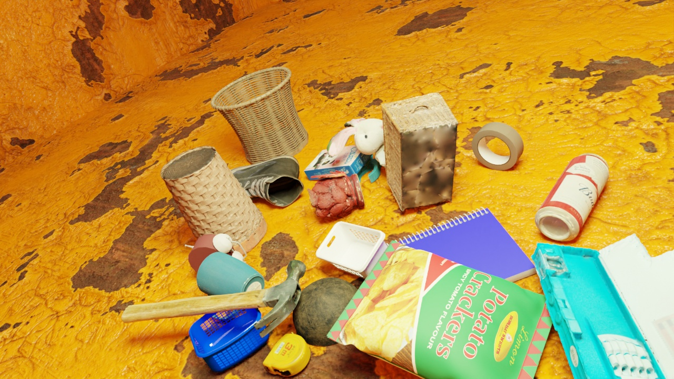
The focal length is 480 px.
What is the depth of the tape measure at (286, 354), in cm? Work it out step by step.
Opposite edges: (300, 336), (273, 374)
Real span ≈ 7.1 cm
Span in pixels = √((300 − 273)² + (374 − 336)²) = 47 px
Distance from the camera = focal length × real span / span in pixels = 480 × 7.1 / 47 = 72.5 cm
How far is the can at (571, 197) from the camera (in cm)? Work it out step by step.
Opposite edges: (601, 157), (548, 238)
Real span ≈ 15.7 cm
Span in pixels = √((601 − 548)² + (238 − 157)²) = 97 px
Distance from the camera = focal length × real span / span in pixels = 480 × 15.7 / 97 = 77.7 cm
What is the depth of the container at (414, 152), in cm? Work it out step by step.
Opposite edges: (418, 96), (424, 206)
Real span ≈ 21.0 cm
Span in pixels = √((424 − 418)² + (206 − 96)²) = 110 px
Distance from the camera = focal length × real span / span in pixels = 480 × 21.0 / 110 = 91.6 cm
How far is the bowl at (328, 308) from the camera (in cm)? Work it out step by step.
Opposite edges: (335, 277), (309, 344)
Real span ≈ 11.5 cm
Span in pixels = √((335 − 309)² + (344 − 277)²) = 72 px
Distance from the camera = focal length × real span / span in pixels = 480 × 11.5 / 72 = 76.7 cm
